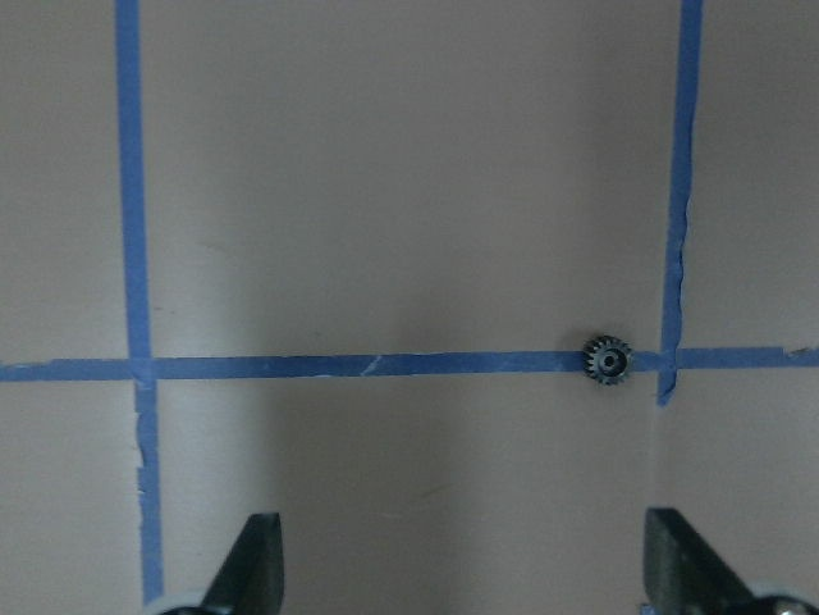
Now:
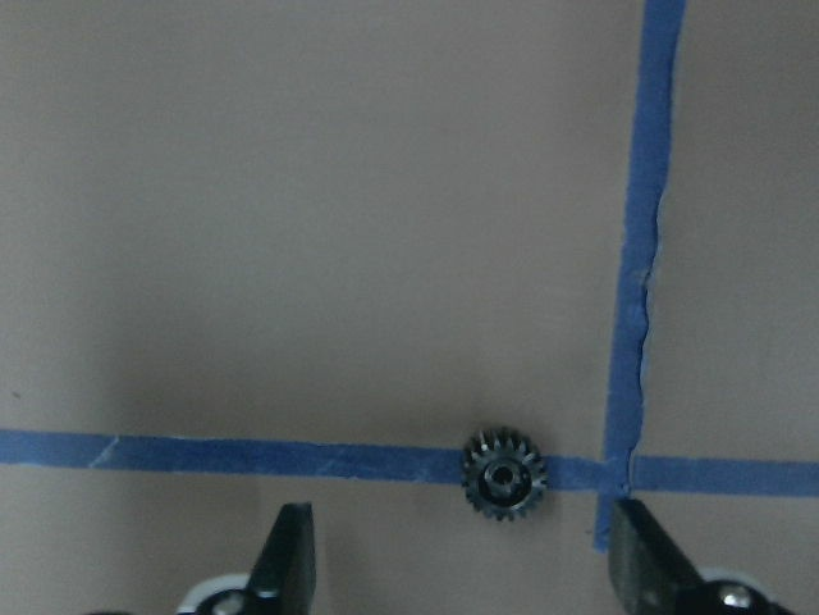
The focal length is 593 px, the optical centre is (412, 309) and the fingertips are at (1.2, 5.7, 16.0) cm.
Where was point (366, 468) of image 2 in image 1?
[526, 365]
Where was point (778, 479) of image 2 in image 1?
[757, 358]
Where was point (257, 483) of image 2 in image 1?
[462, 378]
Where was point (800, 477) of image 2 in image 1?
[769, 356]
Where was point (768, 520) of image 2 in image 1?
[754, 384]
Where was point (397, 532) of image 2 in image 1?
[545, 403]
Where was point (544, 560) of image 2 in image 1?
[628, 414]
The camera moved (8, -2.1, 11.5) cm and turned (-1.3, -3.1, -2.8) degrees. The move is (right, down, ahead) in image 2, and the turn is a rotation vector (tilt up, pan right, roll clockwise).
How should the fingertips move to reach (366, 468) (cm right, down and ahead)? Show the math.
In image 1: (526, 365)
Lens distortion: small
Without the rotation = (526, 365) rotated by (1.3, 3.1, 2.8) degrees = (557, 358)
Shift in x = 557 - 366 = 191 px
Pixels from centre = 557 - 412 = 145 px
Depth = (focal length * move right - pixels from centre * move ahead) / shift = (593 * 8 - 145 * 11.5) / 191 = (4744 - 1667.5) / 191 = 3076.5 / 191 = 16.1 cm
Right of the camera = (x - centre x) * depth / focal length = (366 - 412) * 16.1 / 593 = -1.2 cm
Down from the camera = (y - centre y) * depth / focal length = (468 - 309) * 16.1 / 593 = 4.3 cm
From the fingertips = (right, down, depth) - fingertips = (-1.2, 4.3, 16.1) - (1.2, 5.7, 16.0) = (-2.4, -1.4, 0.1) cm
Is that point where the fingertips would close? maybe
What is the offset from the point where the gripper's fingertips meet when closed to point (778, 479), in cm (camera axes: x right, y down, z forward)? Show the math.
In image 1: (757, 358)
Lens distortion: small
Without the rotation = (757, 358) rotated by (1.3, 3.1, 2.8) degrees = (798, 364)
Shift in y = 364 - 479 = -115 px
Pixels from centre = 364 - 309 = 55 px
Depth = (focal length * move down - pixels from centre * move ahead) / shift = (593 * (-2.1) - 55 * 11.5) / (-115) = (-1245.3 - 632.5) / (-115) = -1877.8 / (-115) = 16.3 cm
Right of the camera = (x - centre x) * depth / focal length = (778 - 412) * 16.3 / 593 = 10.1 cm
Down from the camera = (y - centre y) * depth / focal length = (479 - 309) * 16.3 / 593 = 4.7 cm
From the fingertips = (right, down, depth) - fingertips = (10.1, 4.7, 16.3) - (1.2, 5.7, 16.0) = (8.9, -1.0, 0.3) cm
Is that point where the fingertips would close? no
